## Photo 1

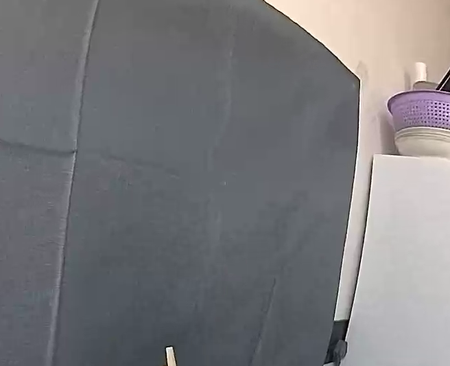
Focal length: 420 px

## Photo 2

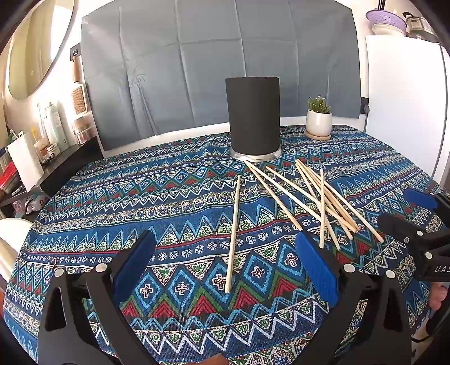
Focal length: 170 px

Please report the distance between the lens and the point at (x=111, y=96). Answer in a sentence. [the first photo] I'd say 426 mm.
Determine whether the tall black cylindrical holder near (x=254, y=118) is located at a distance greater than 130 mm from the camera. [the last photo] yes
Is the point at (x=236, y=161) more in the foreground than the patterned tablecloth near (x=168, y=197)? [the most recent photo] no
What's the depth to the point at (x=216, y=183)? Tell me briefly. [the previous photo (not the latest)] 539 mm or so.
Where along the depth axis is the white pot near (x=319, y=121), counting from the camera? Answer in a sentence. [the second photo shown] The white pot near (x=319, y=121) sits about 397 mm away.
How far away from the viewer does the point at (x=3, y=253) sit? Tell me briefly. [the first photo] Close to 336 mm.
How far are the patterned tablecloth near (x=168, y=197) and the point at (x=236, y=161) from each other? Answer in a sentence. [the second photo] The distance is about 155 mm.
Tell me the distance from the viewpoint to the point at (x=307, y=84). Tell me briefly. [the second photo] 539 mm or so.
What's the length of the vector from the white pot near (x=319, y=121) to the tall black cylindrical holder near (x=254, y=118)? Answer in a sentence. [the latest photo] It's about 228 mm.
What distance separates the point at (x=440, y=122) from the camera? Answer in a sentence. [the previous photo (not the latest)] It's about 783 mm away.
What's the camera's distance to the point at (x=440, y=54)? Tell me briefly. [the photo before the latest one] About 1411 mm.
